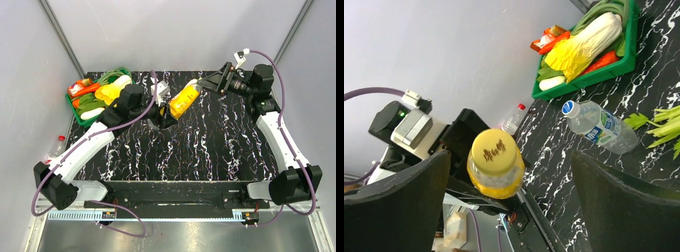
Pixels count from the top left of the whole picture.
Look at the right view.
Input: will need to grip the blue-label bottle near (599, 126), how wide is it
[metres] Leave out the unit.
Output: 0.067
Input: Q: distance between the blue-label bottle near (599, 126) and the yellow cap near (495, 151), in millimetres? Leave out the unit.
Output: 309
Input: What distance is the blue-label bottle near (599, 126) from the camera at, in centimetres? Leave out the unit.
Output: 38.6
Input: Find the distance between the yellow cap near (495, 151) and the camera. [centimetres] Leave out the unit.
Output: 13.1
